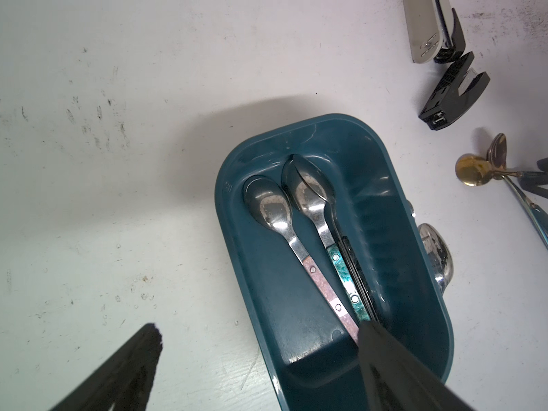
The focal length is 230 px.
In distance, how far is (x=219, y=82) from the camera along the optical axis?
0.835 feet

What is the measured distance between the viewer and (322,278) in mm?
245

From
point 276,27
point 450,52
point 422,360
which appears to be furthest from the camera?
point 450,52

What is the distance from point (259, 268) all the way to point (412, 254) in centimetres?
14.9

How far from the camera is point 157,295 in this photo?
0.215 m

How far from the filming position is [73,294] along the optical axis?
197 millimetres

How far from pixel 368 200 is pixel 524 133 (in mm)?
317

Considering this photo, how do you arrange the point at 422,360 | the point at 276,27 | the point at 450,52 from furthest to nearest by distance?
the point at 450,52
the point at 276,27
the point at 422,360

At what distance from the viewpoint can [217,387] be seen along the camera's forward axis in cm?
22.0

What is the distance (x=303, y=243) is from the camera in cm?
25.6

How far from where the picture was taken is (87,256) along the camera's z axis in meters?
0.203

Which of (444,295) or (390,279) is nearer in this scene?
(390,279)

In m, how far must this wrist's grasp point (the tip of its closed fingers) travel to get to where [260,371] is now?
0.173

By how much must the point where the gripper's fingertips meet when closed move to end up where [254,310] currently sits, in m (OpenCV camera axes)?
(-0.010, 0.024, 0.076)

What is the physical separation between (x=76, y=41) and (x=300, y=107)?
0.795ft

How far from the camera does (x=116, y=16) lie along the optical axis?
0.767 feet

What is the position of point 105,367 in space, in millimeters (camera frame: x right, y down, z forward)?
(-52, 47, 68)

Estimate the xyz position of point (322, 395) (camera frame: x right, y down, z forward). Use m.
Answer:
(0.047, 0.175, 0.232)

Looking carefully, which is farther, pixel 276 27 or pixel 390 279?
pixel 276 27

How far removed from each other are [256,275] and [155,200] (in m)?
0.125

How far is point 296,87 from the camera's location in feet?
0.913

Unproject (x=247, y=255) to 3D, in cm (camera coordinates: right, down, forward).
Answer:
(-2.9, 4.9, 24.0)

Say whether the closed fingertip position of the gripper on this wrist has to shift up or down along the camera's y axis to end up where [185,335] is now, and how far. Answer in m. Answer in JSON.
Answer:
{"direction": "down", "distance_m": 0.067}

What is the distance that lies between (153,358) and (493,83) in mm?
522

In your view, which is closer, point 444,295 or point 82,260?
point 82,260

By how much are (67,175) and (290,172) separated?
0.708ft

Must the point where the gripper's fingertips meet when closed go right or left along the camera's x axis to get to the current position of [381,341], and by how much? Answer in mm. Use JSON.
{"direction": "right", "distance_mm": 43}
